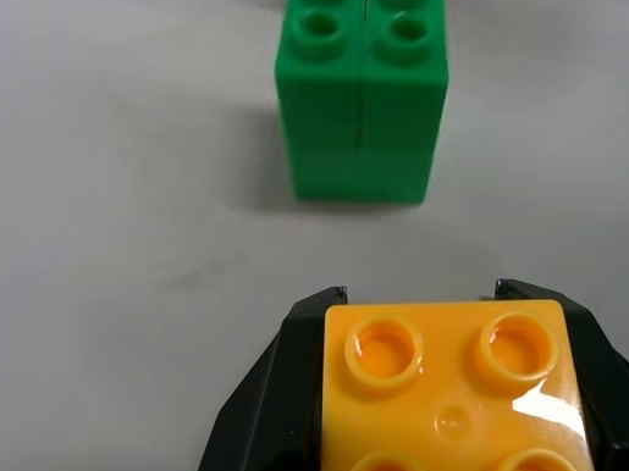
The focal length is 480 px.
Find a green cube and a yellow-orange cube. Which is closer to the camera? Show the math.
Green cube: pixel (363, 104), depth ≈ 9.3 cm
Yellow-orange cube: pixel (454, 450), depth ≈ 6.0 cm
Depths: 6.0 < 9.3
Answer: yellow-orange cube
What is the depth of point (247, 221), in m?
0.118
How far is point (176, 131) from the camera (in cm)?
13.0
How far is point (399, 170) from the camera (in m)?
0.109
